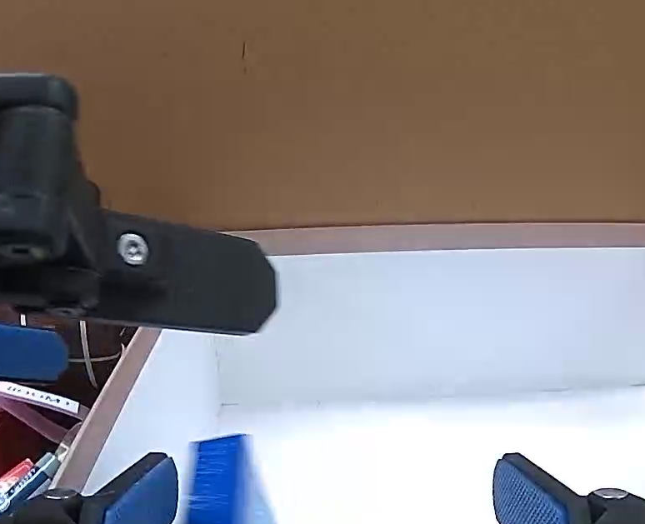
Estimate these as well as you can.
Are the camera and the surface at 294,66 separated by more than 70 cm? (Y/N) N
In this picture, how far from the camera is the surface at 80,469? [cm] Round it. Depth: 16 cm.
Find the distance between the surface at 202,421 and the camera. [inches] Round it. Looks like 13 in.
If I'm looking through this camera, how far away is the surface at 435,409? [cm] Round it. It's 39 cm away.
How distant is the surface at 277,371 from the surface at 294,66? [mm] Straight line: 187 mm.
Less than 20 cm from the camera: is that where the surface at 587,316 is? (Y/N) N
